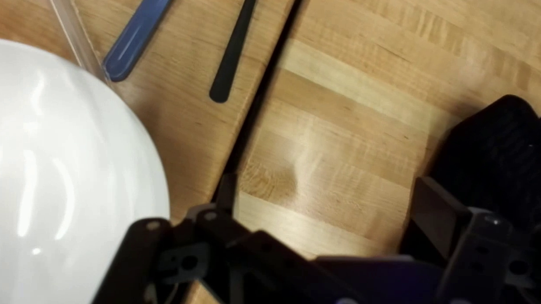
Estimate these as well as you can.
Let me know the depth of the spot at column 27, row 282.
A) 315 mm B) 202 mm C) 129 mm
B)
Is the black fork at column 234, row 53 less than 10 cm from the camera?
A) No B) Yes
A)
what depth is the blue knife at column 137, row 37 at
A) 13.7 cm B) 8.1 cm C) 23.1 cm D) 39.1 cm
C)
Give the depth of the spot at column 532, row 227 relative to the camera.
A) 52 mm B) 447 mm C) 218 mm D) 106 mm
C)
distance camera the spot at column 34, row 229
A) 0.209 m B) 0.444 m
A)
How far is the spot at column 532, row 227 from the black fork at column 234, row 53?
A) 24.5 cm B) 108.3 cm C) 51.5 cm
A)
